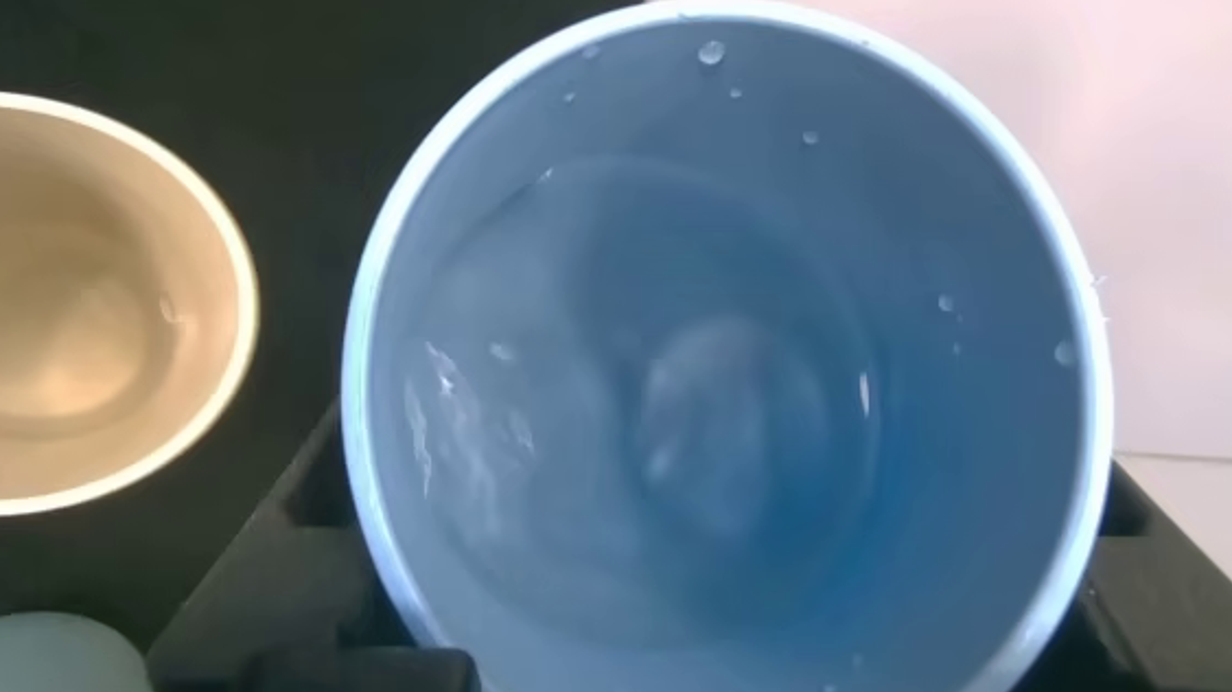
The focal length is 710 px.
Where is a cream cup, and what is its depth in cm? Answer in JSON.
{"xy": [51, 333], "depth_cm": 21.1}
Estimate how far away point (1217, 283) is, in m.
0.304
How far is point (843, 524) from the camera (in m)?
0.114
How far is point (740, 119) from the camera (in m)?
0.096
